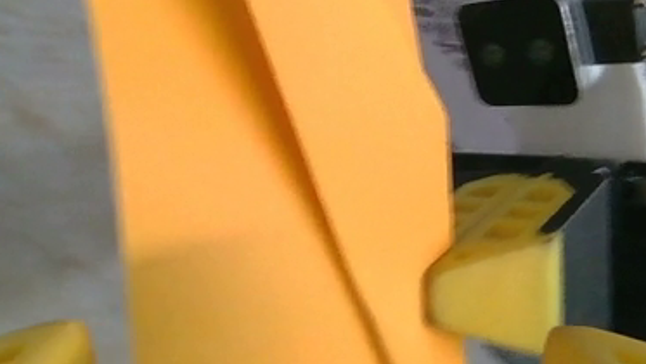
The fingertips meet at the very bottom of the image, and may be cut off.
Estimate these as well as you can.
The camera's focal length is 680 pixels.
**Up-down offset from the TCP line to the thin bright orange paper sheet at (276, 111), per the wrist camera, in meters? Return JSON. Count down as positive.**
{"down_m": -0.003}

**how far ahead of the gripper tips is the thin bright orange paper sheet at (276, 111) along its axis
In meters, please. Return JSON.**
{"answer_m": 0.071}

